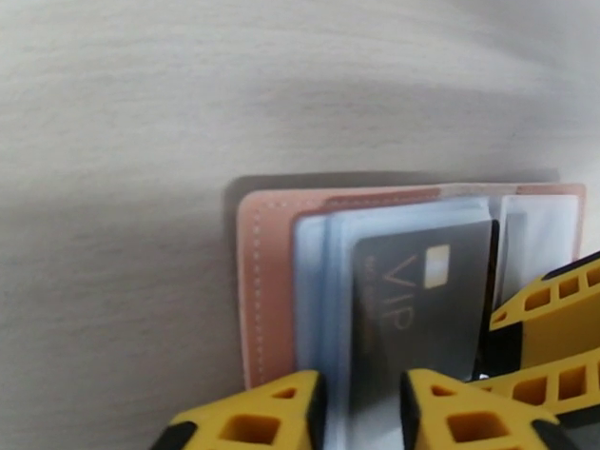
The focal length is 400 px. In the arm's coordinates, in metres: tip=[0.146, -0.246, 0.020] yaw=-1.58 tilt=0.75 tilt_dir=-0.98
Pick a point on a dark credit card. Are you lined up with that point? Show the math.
Dark credit card: pixel (422, 316)
Going straight down, the gripper lands at: (353, 388)
Gap right in the image ≈ 0.022 m
Gap up in the image ≈ 0.015 m
Image right, in the arm's axes = (cos(yaw), sin(yaw)) = (cos(-1.58), sin(-1.58)) = (-0.009, -1.000)
Image up, in the arm's axes = (-sin(yaw), cos(yaw)) = (1.000, -0.009)
Move = gap right × image right + gap up × image up = 0.022 × (-0.009, -1.000) + 0.015 × (1.000, -0.009) = (0.015, -0.022) m
Target = tip + move = (0.146, -0.246) + (0.015, -0.022) = (0.161, -0.268) m
Length of the move = √(0.015² + (-0.022)²) = 0.027 m
Lined up (within 0.02 m)? 0.027 ≥ 0.02, so no
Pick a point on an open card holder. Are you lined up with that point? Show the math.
Open card holder: pixel (262, 280)
Going straight down, the gripper lands at: (353, 388)
Gap right in the image ≈ -0.019 m
Gap up in the image ≈ 0.031 m
Image right, in the arm's axes = (cos(yaw), sin(yaw)) = (cos(-1.58), sin(-1.58)) = (-0.009, -1.000)
Image up, in the arm's axes = (-sin(yaw), cos(yaw)) = (1.000, -0.009)
Move = gap right × image right + gap up × image up = -0.019 × (-0.009, -1.000) + 0.031 × (1.000, -0.009) = (0.031, 0.019) m
Target = tip + move = (0.146, -0.246) + (0.031, 0.019) = (0.177, -0.227) m
Length of the move = √(0.031² + 0.019²) = 0.036 m
Lined up (within 0.02 m)? 0.036 ≥ 0.02, so no
